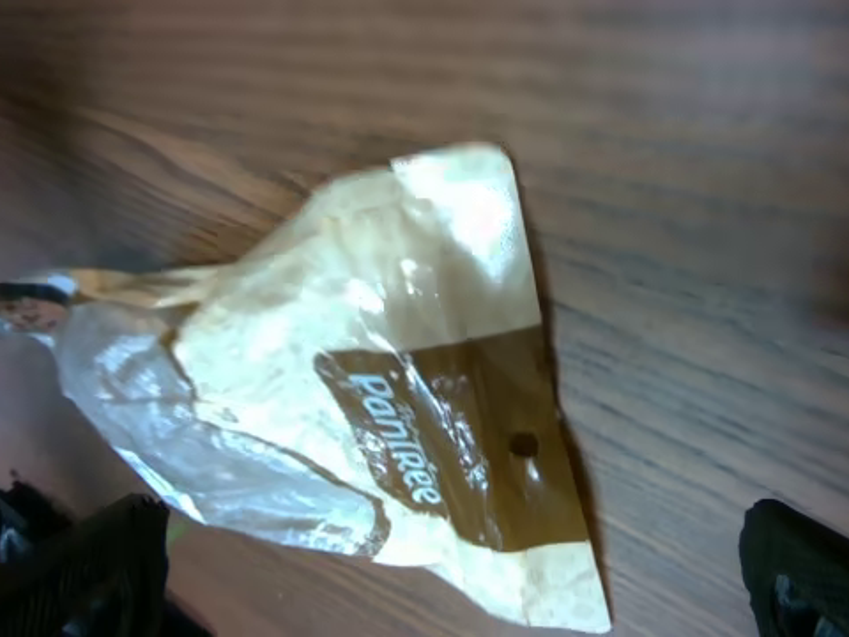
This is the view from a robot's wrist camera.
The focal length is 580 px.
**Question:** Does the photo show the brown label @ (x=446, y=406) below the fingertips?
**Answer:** No.

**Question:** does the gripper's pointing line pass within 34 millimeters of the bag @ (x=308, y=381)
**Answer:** no

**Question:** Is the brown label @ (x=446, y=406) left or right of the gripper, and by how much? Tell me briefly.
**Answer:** Approximately 6 millimeters left.

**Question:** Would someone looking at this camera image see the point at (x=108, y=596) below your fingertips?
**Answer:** Yes.

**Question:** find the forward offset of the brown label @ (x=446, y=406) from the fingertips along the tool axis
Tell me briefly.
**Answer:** Around 54 millimeters to go.

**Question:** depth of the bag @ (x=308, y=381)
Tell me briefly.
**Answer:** Estimated at 161 millimeters.

